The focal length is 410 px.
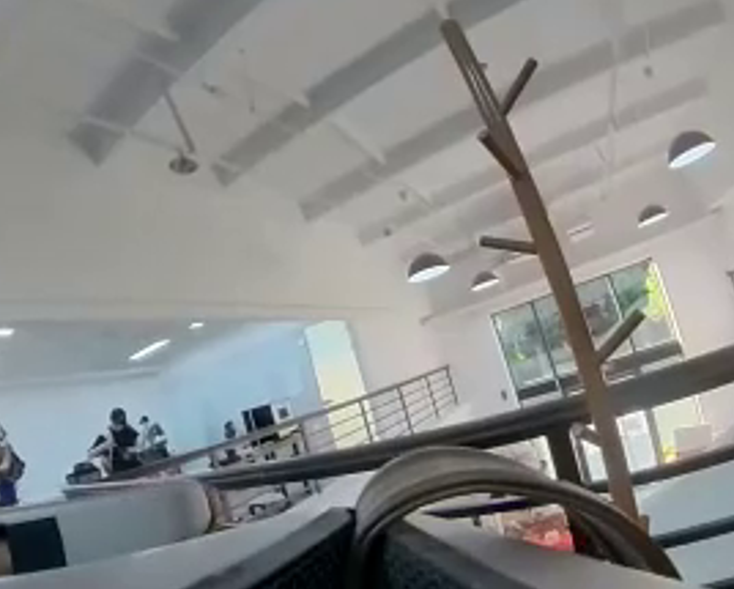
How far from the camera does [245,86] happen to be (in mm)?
3158

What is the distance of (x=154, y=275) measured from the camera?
4.039m

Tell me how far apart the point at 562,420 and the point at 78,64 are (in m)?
3.422

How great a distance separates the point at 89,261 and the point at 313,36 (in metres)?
2.891

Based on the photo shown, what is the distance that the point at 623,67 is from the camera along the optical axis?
3.698 m

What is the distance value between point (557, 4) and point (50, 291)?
17.308ft

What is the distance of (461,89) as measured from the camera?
13.049 feet

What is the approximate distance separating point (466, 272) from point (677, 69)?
3932mm

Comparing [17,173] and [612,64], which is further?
[612,64]

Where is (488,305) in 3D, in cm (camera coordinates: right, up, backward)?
(188.4, -16.1, -624.4)

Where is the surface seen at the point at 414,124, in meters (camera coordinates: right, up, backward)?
(0.528, 1.880, -4.399)

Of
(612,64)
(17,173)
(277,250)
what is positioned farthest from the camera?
(277,250)

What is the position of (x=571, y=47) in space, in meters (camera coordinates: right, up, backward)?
(2.003, 2.450, -3.540)

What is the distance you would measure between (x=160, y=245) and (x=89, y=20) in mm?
2338

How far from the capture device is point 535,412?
3.079 feet

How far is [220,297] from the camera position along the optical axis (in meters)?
4.559

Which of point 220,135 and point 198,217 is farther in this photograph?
point 198,217

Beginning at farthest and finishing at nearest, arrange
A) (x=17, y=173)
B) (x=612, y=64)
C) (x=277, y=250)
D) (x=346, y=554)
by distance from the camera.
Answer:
(x=277, y=250)
(x=612, y=64)
(x=17, y=173)
(x=346, y=554)

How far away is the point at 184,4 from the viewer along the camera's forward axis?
2.241 m

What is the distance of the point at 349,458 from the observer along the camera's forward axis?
1.145 m

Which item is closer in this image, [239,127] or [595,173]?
[239,127]

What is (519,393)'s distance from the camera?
5872mm

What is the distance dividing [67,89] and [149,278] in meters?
2.033
